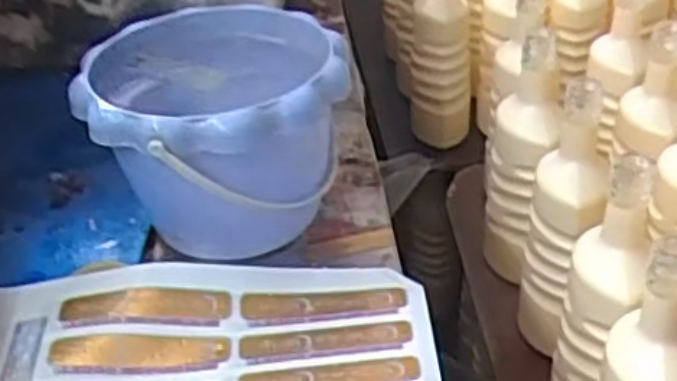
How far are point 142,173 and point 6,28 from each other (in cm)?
28.4

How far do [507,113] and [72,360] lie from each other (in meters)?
0.511

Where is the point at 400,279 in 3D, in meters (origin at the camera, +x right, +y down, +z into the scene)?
(0.036, 0.051, 0.539)

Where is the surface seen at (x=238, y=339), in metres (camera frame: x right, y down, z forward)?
(-0.053, 0.080, 0.507)

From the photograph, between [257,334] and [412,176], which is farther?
[412,176]

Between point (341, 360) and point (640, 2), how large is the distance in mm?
658

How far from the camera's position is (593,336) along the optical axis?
68.5 centimetres

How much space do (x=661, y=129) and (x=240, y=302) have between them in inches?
19.72

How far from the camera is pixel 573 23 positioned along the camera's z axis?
44.78 inches

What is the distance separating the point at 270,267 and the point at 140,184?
0.283 ft

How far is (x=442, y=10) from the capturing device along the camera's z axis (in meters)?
1.136

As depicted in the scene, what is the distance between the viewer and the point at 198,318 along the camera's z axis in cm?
51.5

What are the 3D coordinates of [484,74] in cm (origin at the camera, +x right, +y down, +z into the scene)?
(17.8, -14.2, 115.1)

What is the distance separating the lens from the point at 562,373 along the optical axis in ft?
2.447

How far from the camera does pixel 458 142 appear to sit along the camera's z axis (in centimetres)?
122.9

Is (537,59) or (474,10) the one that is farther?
(474,10)

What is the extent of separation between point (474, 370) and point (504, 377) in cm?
24.9

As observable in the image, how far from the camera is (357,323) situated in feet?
1.690

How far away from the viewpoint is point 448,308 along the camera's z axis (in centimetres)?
136.0

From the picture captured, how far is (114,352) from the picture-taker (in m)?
0.497

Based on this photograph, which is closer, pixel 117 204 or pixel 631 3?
pixel 117 204

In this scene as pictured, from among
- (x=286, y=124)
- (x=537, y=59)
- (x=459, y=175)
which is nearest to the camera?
(x=286, y=124)

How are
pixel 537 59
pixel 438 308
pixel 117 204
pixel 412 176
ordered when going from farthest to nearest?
pixel 438 308
pixel 412 176
pixel 537 59
pixel 117 204
